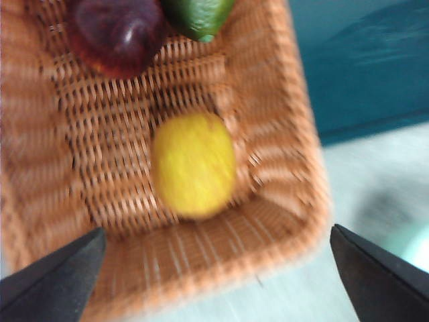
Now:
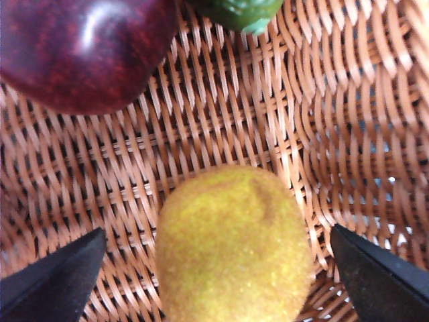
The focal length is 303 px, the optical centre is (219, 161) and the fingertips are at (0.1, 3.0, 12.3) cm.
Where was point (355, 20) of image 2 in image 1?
[258, 37]
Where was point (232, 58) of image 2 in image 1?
[195, 59]
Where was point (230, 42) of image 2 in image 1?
[194, 50]
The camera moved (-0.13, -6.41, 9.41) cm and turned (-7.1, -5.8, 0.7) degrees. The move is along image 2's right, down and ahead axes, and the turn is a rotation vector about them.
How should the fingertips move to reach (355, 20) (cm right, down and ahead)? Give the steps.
In image 1: (258, 37)
Lens distortion: small
Corrected for the turn = (258, 37) rotated by (7.1, 5.8, -0.7) degrees = (291, -13)
Shift in x = 291 - 355 = -64 px
Pixels from centre = 291 - 219 = 72 px
Depth = (focal length × move right - pixels from centre × move ahead) / shift = (303 × (-0.13) - 72 × 9.41) / (-64) = (-39.39 - 677.52) / (-64) = -716.91 / (-64) = 11.2 cm
Right of the camera = (x - centre x) × depth / focal length = (355 - 219) × 11.2 / 303 = 5.0 cm
Down from the camera = (y - centre y) × depth / focal length = (20 - 161) × 11.2 / 303 = -5.2 cm
From the fingertips = (right, down, depth) - fingertips = (5.0, -5.2, 11.2) - (0.1, 3.0, 12.3) = (4.9, -8.2, -1.1) cm
Would the fingertips close on that exact spot? no
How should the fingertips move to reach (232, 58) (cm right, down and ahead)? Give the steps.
In image 1: (195, 59)
Lens distortion: small
Corrected for the turn = (195, 59) rotated by (7.1, 5.8, -0.7) degrees = (224, 16)
Shift in y = 16 - 58 = -42 px
Pixels from centre = 16 - 161 = -145 px
Depth = (focal length × move down - pixels from centre × move ahead) / shift = (303 × (-6.41) - (-145) × 9.41) / (-42) = (-1942.23 - (-1364.45)) / (-42) = -577.78 / (-42) = 13.8 cm
Right of the camera = (x - centre x) × depth / focal length = (232 - 219) × 13.8 / 303 = 0.6 cm
Down from the camera = (y - centre y) × depth / focal length = (58 - 161) × 13.8 / 303 = -4.7 cm
From the fingertips = (right, down, depth) - fingertips = (0.6, -4.7, 13.8) - (0.1, 3.0, 12.3) = (0.5, -7.7, 1.5) cm
Would the fingertips close on that exact spot? no
